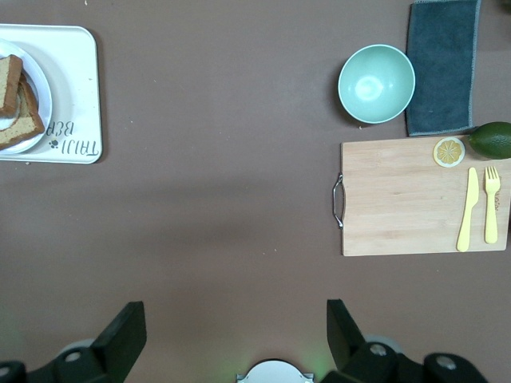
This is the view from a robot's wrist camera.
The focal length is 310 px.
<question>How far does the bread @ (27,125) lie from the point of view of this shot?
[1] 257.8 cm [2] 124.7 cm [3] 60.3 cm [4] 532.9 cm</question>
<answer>[3]</answer>
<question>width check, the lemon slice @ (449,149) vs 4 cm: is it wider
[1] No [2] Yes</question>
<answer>[2]</answer>
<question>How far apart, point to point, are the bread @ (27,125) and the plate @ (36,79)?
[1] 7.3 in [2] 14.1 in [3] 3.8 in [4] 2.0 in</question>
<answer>[3]</answer>
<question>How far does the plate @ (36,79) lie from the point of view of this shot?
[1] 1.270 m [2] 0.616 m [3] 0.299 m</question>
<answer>[2]</answer>
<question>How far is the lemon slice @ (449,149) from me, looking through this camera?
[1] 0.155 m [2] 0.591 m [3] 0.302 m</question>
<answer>[2]</answer>
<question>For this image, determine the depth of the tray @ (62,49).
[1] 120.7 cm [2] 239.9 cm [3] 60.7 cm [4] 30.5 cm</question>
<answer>[3]</answer>
